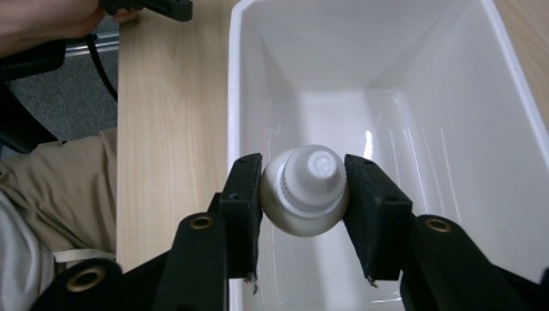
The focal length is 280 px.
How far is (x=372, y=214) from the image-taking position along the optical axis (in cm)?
7.6

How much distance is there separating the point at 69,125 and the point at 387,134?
115.2 centimetres

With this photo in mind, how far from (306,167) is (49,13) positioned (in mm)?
347

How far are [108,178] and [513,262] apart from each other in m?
0.434

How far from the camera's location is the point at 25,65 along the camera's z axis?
1.087ft

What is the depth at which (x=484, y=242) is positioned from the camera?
0.700 feet

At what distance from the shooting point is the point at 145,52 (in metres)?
0.345

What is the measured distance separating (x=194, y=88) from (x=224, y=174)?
111 mm

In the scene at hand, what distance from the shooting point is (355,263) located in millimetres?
254

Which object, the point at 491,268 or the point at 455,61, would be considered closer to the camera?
the point at 491,268

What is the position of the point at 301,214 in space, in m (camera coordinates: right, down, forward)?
(0.008, 0.018, 0.086)

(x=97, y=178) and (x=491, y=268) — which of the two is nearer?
(x=491, y=268)

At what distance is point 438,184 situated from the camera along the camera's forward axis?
0.873 ft

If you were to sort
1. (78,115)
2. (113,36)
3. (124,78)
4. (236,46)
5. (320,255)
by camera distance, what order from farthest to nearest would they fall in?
(113,36) → (78,115) → (124,78) → (320,255) → (236,46)

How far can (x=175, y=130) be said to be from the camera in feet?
1.019

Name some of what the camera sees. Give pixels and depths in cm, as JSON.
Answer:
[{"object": "small white bottle", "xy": [306, 191], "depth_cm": 8.2}, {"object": "open white plastic tub", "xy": [389, 71], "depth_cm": 27.6}]

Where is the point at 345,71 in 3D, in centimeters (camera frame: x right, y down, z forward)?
(6.9, -8.2, 27.6)

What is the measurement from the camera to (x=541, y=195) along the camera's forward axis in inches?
6.28
